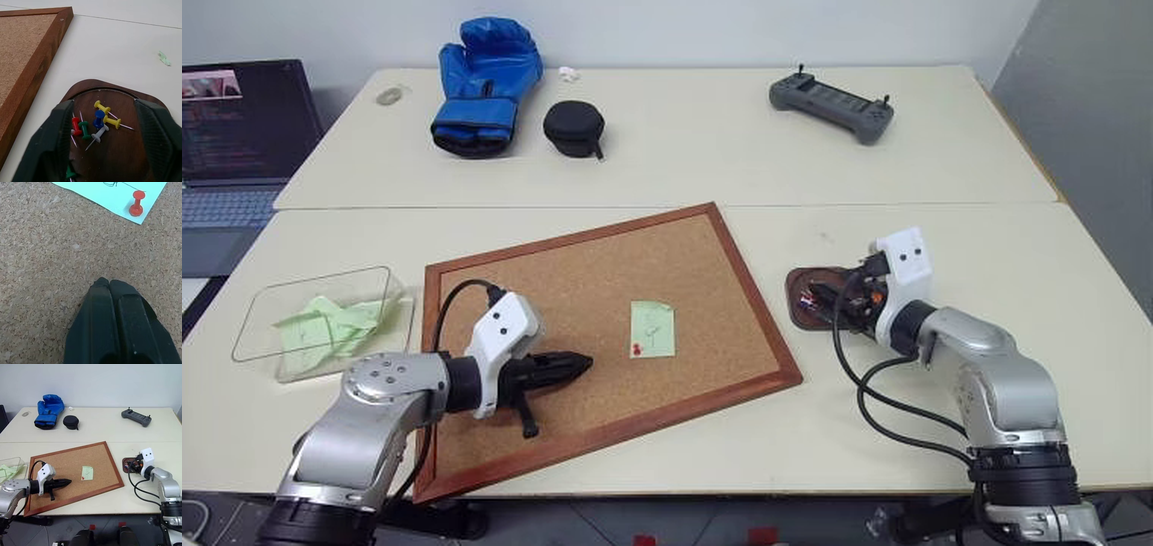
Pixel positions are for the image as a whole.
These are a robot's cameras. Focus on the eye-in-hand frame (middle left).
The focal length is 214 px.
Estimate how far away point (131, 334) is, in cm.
6.1
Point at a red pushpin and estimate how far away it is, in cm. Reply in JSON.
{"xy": [137, 203], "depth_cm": 12.2}
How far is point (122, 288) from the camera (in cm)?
8.9
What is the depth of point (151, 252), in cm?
11.7
